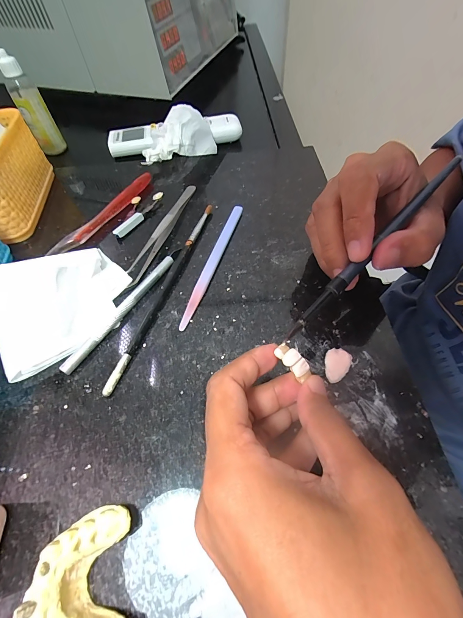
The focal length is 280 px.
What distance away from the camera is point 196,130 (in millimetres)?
342

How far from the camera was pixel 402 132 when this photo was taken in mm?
1150

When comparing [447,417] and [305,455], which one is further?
[447,417]

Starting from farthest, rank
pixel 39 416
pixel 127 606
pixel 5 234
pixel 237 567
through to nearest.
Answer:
pixel 5 234, pixel 39 416, pixel 127 606, pixel 237 567

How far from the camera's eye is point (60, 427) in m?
0.171

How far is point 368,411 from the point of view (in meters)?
0.167

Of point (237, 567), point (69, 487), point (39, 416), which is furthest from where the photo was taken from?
point (39, 416)

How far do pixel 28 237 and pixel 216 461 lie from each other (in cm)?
27.9

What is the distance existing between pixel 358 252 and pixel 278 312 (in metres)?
0.072

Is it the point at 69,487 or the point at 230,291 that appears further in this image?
the point at 230,291

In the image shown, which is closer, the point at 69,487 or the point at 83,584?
the point at 83,584

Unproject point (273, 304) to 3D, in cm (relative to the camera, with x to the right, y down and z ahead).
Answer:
(3.2, -0.4, 21.3)

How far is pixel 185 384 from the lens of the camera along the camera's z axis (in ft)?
0.597

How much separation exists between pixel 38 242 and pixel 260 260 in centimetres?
21.0

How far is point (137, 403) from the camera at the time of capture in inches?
6.97

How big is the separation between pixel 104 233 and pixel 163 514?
0.235m

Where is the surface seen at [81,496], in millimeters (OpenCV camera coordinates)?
(-81, 101, 151)

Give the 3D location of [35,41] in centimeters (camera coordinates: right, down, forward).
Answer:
(-28.9, -39.3, 41.2)

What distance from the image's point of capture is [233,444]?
10.5cm

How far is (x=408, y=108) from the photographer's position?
3.616 feet

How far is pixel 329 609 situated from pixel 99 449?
0.136 metres

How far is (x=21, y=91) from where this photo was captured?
33.5 cm
